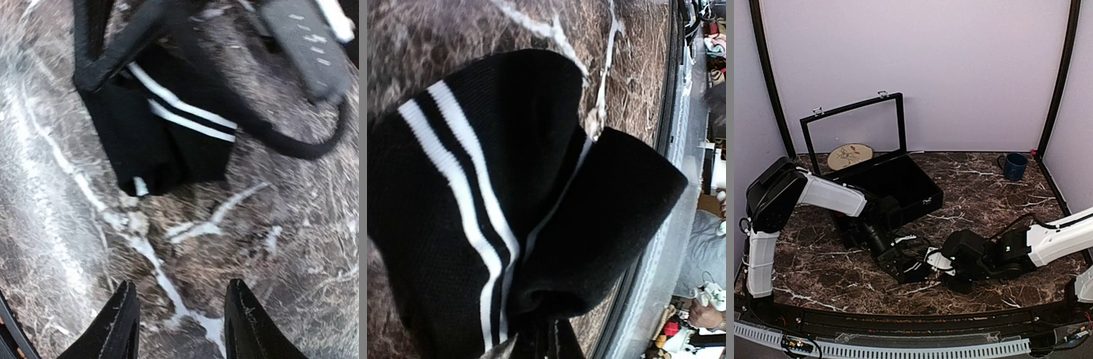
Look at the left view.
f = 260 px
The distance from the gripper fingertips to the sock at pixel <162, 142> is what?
About 8.3 cm from the sock at pixel <162, 142>.
